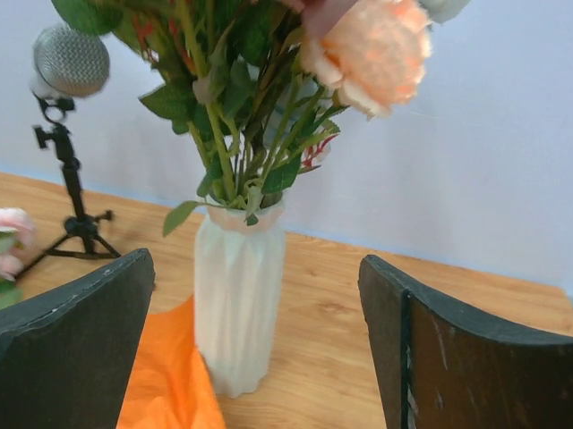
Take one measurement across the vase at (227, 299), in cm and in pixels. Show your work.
True span ≈ 7.7 cm
Endpoints: (194, 299), (279, 299)
Apparent span = 279 − 194 = 85 px
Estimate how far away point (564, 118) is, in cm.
48.4
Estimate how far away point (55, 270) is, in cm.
53.4
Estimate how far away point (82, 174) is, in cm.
70.0
